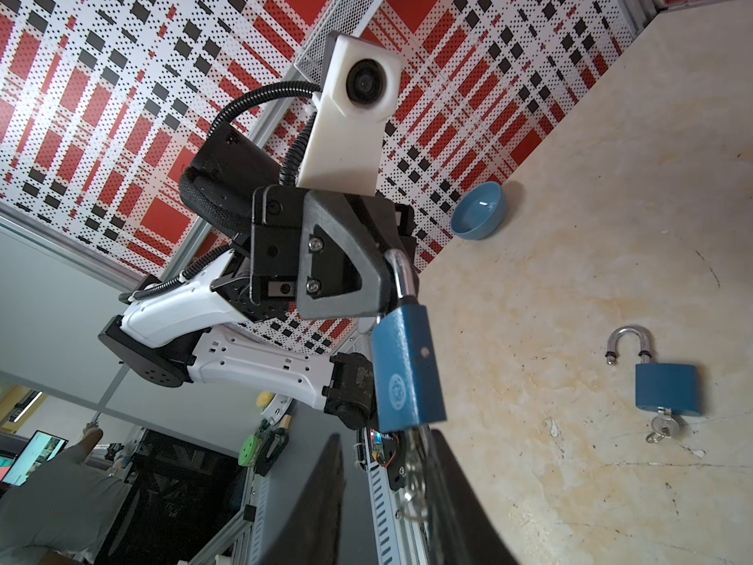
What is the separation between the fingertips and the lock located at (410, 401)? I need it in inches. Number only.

0.7

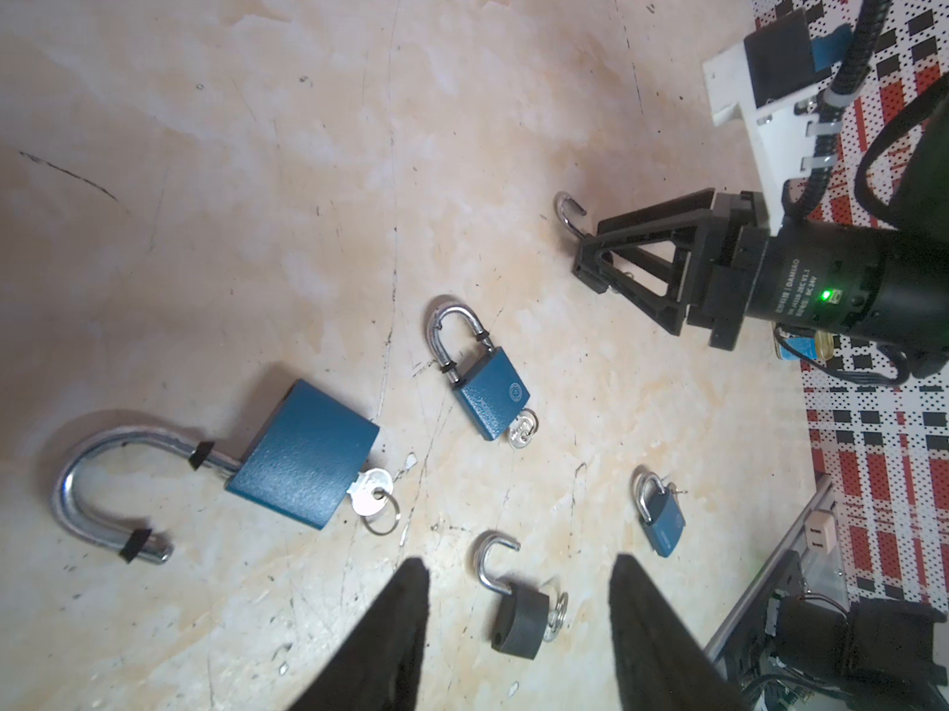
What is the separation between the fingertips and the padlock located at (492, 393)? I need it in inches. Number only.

5.1

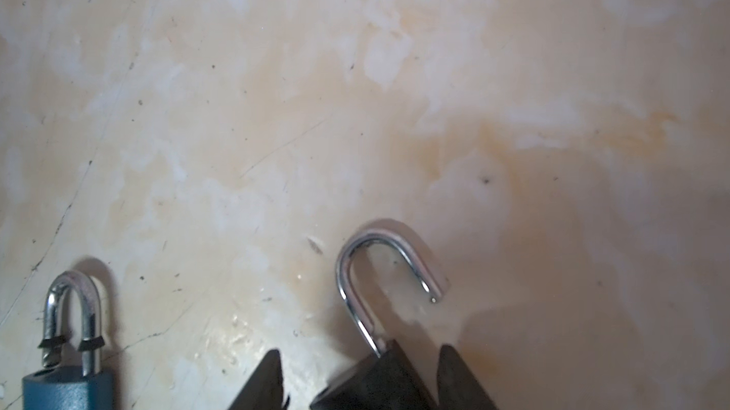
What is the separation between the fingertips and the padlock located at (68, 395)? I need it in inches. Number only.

4.4

